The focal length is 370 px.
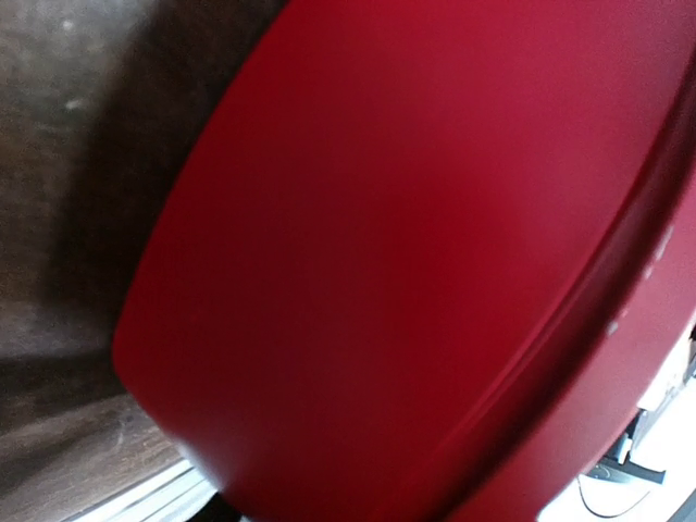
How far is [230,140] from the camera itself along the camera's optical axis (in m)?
0.045

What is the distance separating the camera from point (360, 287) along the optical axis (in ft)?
0.135

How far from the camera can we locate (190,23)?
0.036m

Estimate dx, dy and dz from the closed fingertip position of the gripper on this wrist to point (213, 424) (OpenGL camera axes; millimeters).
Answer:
(-23, 29, 42)

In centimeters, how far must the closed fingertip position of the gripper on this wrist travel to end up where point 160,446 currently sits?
6.7

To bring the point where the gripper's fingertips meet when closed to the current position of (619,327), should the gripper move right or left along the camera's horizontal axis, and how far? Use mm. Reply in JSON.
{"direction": "right", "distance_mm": 27}

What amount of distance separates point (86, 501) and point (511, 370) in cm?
12.0

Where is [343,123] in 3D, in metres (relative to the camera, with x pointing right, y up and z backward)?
(-0.002, 0.017, -0.040)

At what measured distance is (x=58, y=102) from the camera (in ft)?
0.091

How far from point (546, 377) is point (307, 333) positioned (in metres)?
0.028

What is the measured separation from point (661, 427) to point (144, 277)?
1.370 feet

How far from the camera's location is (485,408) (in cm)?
3.7

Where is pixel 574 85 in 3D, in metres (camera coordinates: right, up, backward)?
(0.024, 0.021, -0.032)

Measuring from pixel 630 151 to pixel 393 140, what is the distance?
2.7 cm

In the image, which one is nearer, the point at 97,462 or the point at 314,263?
the point at 314,263

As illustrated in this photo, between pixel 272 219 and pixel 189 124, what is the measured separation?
0.070ft

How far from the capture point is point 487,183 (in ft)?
0.118

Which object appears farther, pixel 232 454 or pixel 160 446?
pixel 160 446

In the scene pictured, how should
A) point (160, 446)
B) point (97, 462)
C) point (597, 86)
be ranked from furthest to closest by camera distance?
point (160, 446) → point (97, 462) → point (597, 86)

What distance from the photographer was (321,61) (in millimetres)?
41

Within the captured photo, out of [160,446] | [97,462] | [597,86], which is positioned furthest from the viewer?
[160,446]

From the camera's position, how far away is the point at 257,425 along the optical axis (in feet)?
0.158

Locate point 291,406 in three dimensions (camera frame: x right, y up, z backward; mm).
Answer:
(-9, -18, -46)

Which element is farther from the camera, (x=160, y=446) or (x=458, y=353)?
(x=160, y=446)

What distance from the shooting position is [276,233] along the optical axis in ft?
0.143
